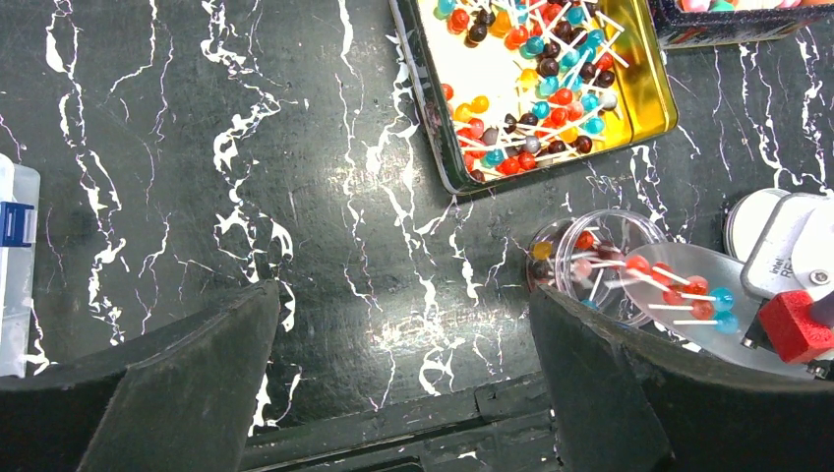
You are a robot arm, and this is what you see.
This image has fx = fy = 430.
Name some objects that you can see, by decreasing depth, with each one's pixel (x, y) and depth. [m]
metal tin box: [649, 109], 0.325 m
dark candy box: [675, 28], 0.322 m
clear plastic jar: [553, 258], 0.311 m

